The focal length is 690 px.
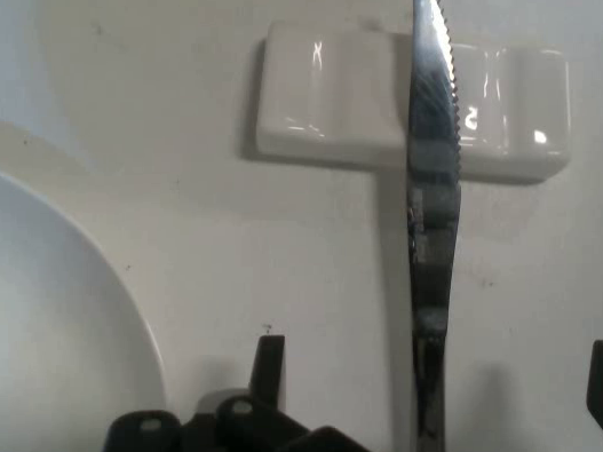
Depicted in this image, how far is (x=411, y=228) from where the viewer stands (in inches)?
8.81

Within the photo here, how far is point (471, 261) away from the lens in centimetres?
22.7

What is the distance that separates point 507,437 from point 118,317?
12.7 centimetres

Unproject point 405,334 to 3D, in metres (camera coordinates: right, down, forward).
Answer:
(0.034, 0.035, 0.222)

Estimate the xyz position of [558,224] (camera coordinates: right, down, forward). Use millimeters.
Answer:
(86, 0, 231)

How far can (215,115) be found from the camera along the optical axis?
230mm

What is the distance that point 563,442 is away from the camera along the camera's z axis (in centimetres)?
22.0

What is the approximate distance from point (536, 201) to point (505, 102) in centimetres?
3.7

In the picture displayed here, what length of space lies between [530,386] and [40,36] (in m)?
0.196

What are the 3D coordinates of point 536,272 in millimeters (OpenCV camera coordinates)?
(77, 16, 228)

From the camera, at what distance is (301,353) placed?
0.220 m

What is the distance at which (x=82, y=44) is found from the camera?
231 mm

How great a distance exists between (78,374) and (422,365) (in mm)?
106

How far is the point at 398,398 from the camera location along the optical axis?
0.719ft

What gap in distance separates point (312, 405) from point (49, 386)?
0.080 meters

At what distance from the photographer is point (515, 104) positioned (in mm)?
218

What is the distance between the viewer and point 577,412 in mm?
222

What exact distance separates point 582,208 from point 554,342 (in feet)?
0.151
